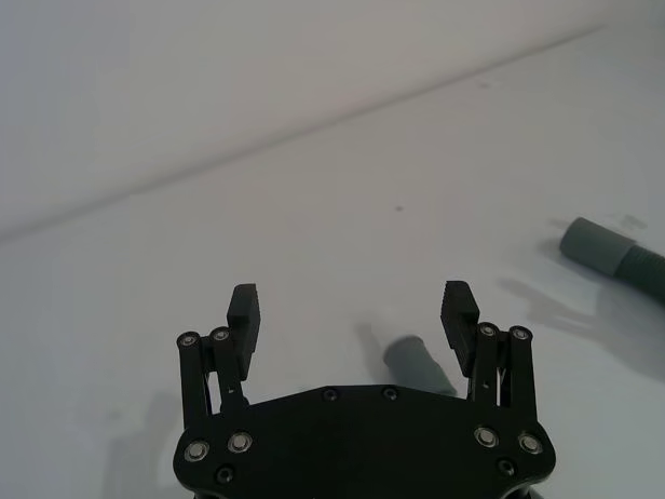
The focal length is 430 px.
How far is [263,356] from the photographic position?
0.24 metres

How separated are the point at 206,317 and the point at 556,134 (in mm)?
397

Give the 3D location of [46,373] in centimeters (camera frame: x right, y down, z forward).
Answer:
(-16.2, 7.0, 24.0)

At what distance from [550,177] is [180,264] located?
1.061 feet

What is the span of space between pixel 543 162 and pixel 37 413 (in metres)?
0.43

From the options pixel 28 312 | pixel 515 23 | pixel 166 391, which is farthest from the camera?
pixel 515 23

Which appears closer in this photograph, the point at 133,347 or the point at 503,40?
the point at 133,347

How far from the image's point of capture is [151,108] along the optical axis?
1.053 feet

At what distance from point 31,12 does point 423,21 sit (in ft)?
1.09

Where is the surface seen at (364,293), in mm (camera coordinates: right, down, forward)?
(21, 29, 279)

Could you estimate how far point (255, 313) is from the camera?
15.3 centimetres

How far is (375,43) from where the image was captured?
40.6 cm

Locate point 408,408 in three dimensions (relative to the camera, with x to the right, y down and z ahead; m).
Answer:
(0.018, 0.037, 0.100)

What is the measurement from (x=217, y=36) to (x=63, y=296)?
21.7 centimetres

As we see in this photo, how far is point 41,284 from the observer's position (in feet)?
0.97

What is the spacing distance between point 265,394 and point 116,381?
0.08 meters

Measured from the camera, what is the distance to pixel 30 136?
0.29 metres

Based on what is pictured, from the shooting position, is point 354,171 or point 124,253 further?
point 354,171

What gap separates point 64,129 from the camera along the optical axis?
11.64 inches

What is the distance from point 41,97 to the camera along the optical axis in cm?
27.8

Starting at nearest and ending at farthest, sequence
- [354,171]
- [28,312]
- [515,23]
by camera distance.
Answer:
[28,312] → [354,171] → [515,23]

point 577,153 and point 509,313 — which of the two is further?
point 577,153

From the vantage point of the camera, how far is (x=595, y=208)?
0.34 m
